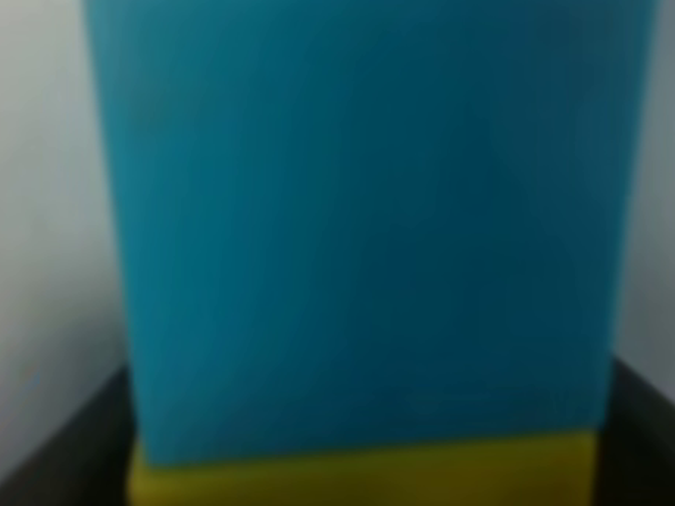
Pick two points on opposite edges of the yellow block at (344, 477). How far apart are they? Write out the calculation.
Actual size: about 5.0 cm
Opposite edges: (127, 477), (593, 477)
Apparent size = 593 - 127 = 466 px
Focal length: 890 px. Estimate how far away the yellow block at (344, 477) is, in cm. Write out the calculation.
Distance from the camera = focal length * actual size / apparent size = 890 * 5.0 / 466 = 9.5 cm
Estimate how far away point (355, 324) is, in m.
0.088
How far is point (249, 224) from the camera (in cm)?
8.2
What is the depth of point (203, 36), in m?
0.073
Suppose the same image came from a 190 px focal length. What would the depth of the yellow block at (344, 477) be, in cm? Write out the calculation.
Distance from the camera = focal length * actual size / apparent size = 190 * 5.0 / 466 = 2.0 cm
